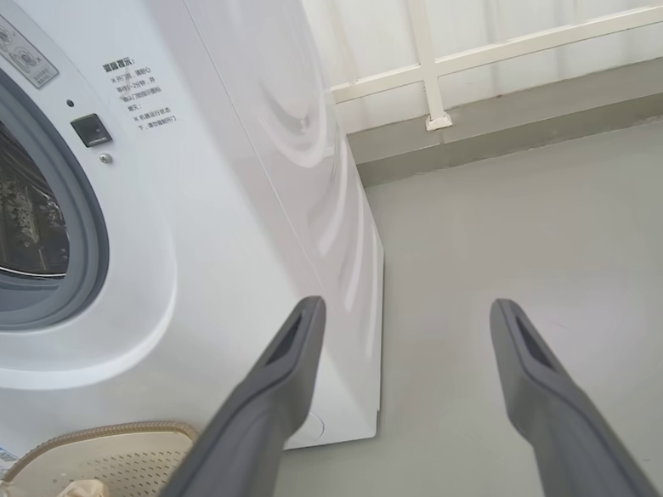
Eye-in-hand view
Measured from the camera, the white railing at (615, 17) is 90.7 centimeters away.
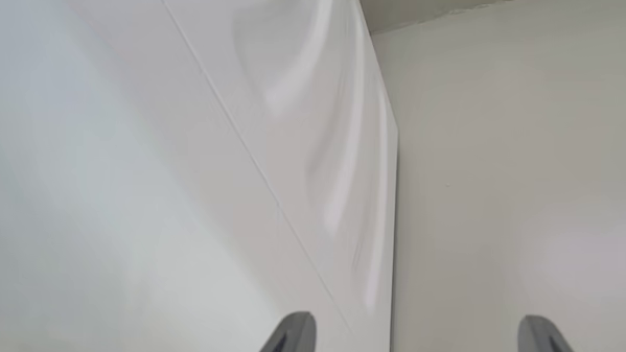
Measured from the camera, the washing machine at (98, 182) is 20.9 centimeters away.
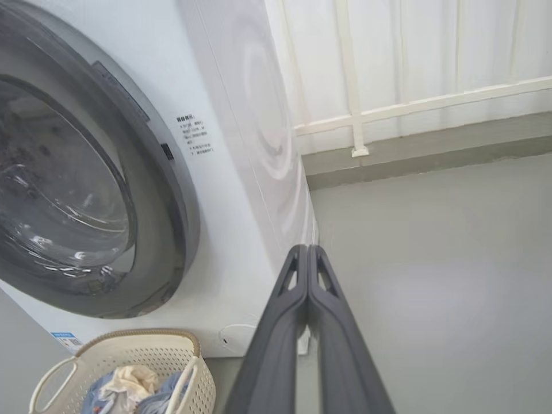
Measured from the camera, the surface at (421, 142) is 111.1 centimeters away.
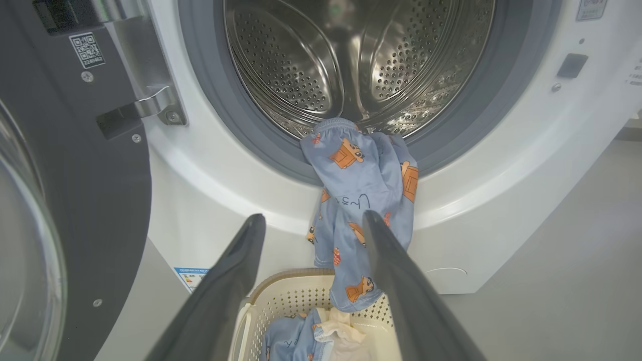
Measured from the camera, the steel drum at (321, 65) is 50.9 centimeters away.
